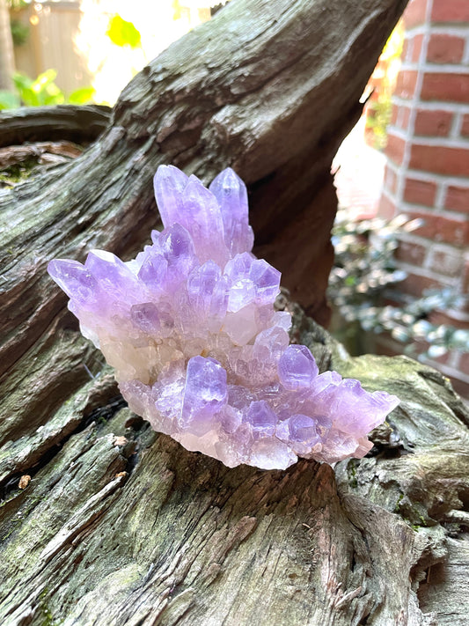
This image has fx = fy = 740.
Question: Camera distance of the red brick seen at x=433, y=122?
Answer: The depth is 183 centimeters.

